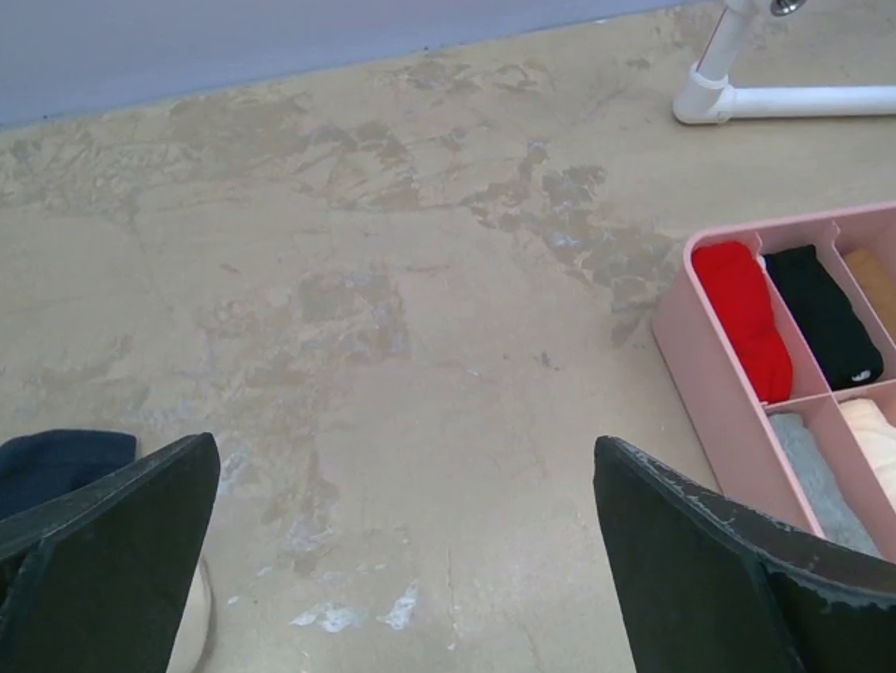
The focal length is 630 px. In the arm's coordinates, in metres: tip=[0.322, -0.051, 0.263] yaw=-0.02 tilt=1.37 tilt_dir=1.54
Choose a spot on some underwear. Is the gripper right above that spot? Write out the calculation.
Underwear: at (26, 481)
Where the gripper would land: (395, 605)
Offset right in the image ~ -0.208 m
Offset up in the image ~ 0.056 m
Image right, in the arm's axes = (cos(yaw), sin(yaw)) = (cos(-0.02), sin(-0.02)) = (1.000, -0.020)
Image up, in the arm's axes = (-sin(yaw), cos(yaw)) = (0.020, 1.000)
Move = offset right * image right + offset up * image up = -0.208 * (1.000, -0.020) + 0.056 * (0.020, 1.000) = (-0.207, 0.060) m
New position = tip + move = (0.322, -0.051) + (-0.207, 0.060) = (0.115, 0.009) m
Length of the move = sqrt((-0.207)**2 + 0.060**2) = 0.216 m
Lined up (within 0.02 m)? 0.216 >= 0.02, so no
